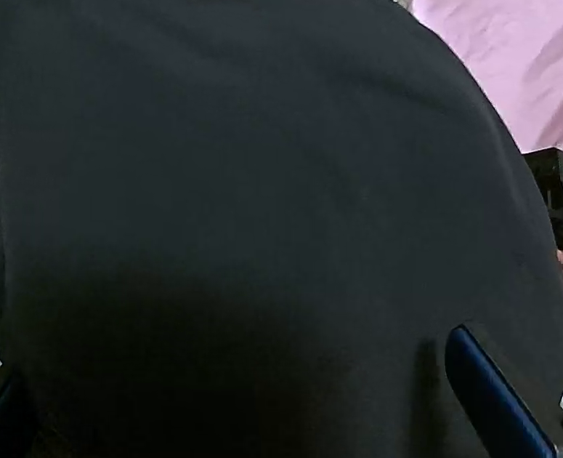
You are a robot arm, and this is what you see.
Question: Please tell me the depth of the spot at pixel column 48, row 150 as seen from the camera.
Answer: About 3.6 in.

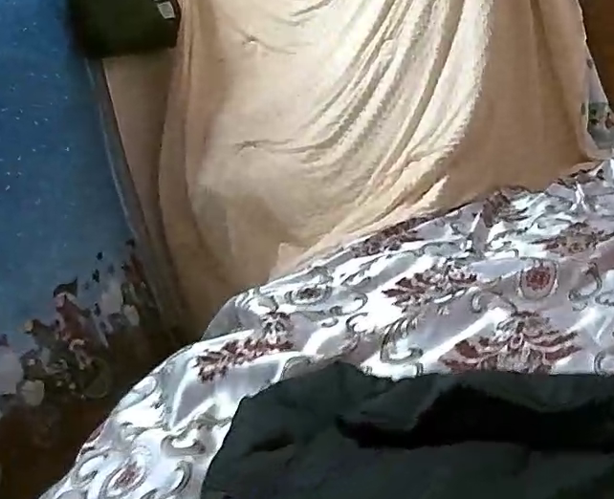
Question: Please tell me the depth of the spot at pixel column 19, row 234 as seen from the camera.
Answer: About 45.3 in.

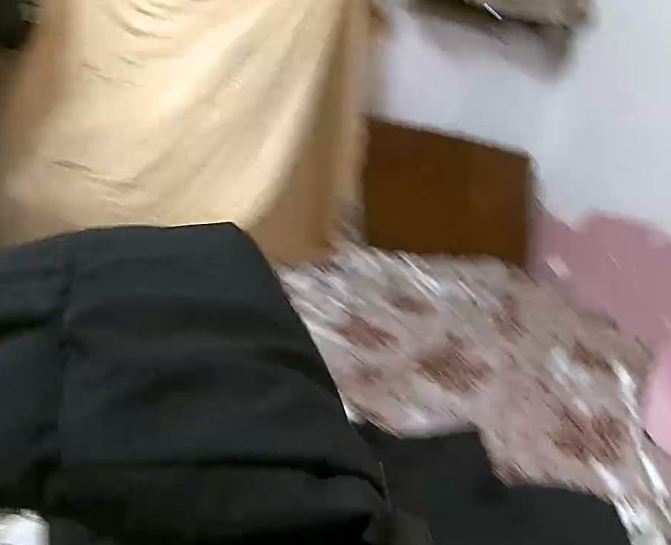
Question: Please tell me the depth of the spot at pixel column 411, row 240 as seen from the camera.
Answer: About 65.6 in.

